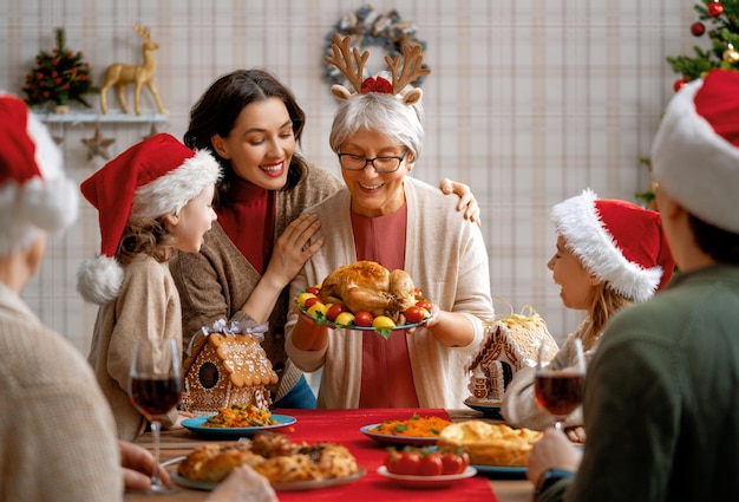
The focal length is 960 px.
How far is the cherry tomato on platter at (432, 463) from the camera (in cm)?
172.5
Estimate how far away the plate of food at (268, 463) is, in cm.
171.5
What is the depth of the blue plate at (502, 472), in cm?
183.7
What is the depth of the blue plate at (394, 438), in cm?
206.6
